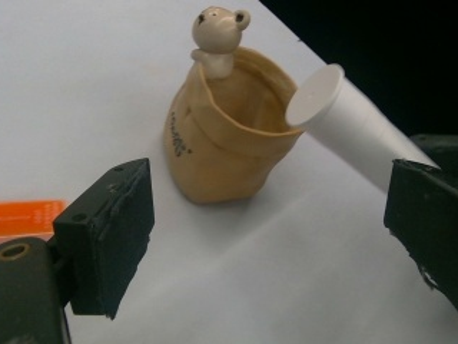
1. If the picture stays fixed, which way must the frame move to put the white tube in the centre, left or right?
right
2. In a selfie-style mirrored version of this photo, is the white tube on the left side?
yes
